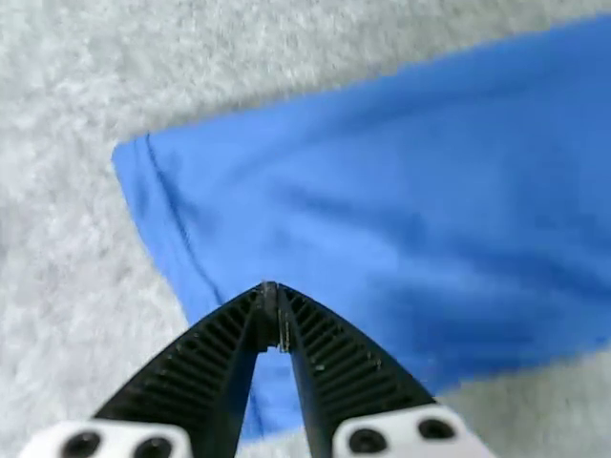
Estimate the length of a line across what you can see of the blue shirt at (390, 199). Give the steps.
Actual size ≈ 15.1 cm
Opposite edges: (360, 83), (441, 391)
Size in pixels = sqrt((441 - 360)^2 + (391 - 83)^2) = 318 px
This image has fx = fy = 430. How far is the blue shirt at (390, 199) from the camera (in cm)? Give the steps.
Distance from the camera = focal length * actual size / size in pixels = 430 * 15.1 / 318 = 20.4 cm
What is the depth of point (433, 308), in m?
0.20
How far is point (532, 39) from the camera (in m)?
0.18
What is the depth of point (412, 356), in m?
0.21
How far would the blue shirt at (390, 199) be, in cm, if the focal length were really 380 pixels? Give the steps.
Distance from the camera = focal length * actual size / size in pixels = 380 * 15.1 / 318 = 18.0 cm
